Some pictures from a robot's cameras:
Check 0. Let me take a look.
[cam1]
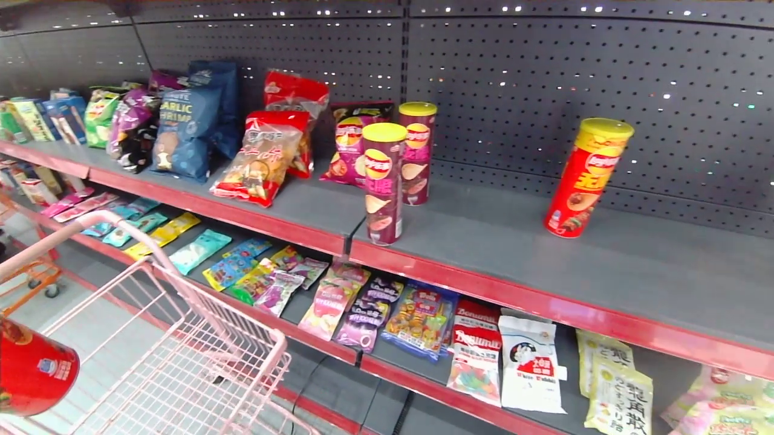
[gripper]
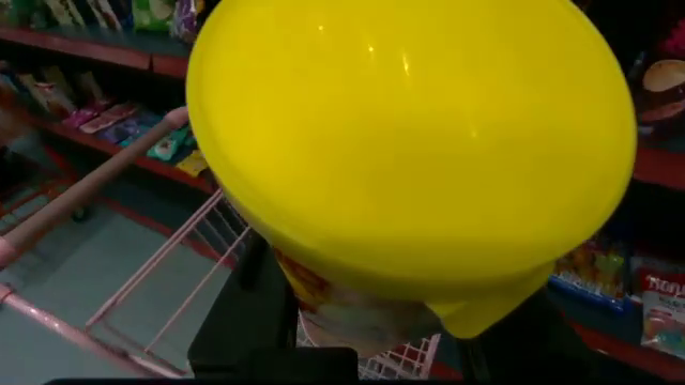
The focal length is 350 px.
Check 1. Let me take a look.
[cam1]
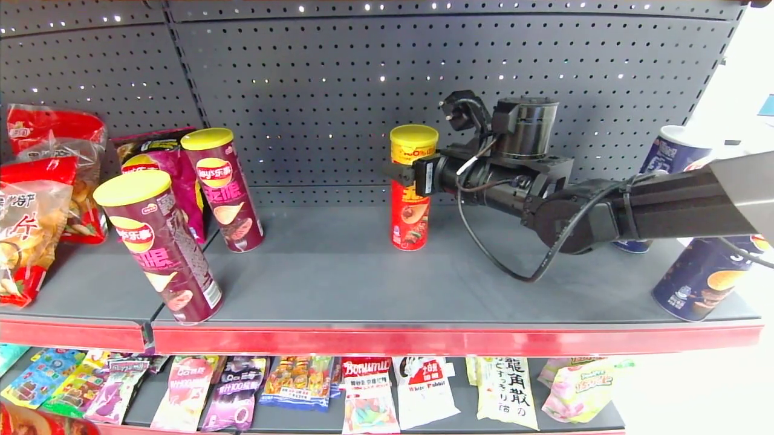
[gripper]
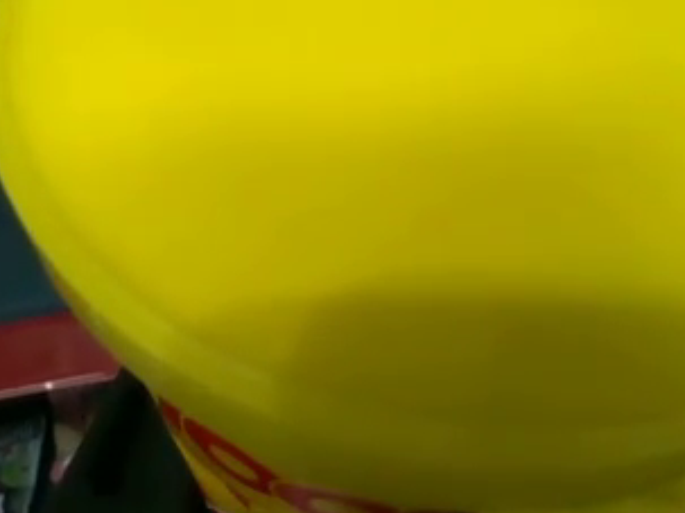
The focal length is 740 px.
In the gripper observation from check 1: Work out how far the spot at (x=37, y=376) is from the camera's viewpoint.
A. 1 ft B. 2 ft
A. 1 ft
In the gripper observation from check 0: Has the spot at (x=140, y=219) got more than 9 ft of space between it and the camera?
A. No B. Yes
A. No
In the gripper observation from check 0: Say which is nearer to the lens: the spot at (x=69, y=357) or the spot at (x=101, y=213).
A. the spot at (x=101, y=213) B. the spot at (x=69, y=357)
B. the spot at (x=69, y=357)
